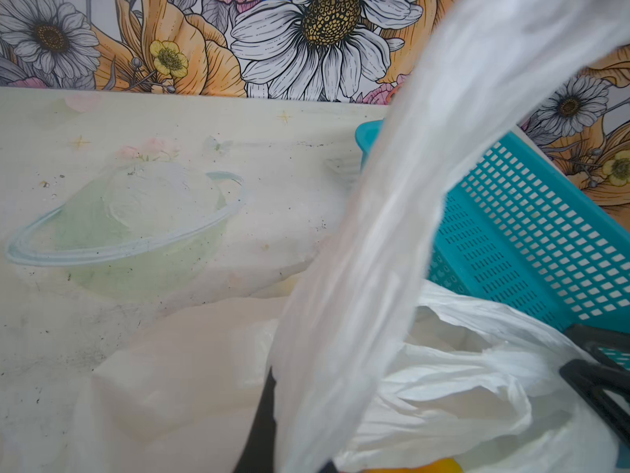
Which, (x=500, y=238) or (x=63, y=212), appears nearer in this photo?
(x=63, y=212)

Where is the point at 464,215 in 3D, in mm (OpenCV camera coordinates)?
(241, -33, 464)

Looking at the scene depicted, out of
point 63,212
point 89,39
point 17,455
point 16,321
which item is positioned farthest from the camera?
point 89,39

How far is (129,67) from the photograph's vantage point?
0.422 meters

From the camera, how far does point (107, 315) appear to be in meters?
0.252

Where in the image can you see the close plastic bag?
(367, 245)

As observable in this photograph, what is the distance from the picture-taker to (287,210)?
0.381 metres

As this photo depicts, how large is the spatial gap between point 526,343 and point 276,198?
30.2 cm

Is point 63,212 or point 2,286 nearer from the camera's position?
point 2,286

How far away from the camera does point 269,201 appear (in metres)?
0.381

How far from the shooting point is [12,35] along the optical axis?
13.50 inches

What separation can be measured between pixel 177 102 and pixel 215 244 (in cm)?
28.6

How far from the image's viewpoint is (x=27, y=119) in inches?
13.50

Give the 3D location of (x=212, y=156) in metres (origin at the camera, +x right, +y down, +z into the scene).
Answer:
(-0.162, -0.118, 0.398)

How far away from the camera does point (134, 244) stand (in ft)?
0.969

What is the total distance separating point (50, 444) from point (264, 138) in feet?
1.391

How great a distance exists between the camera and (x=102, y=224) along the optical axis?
0.298 meters

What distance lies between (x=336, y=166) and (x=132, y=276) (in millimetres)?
335
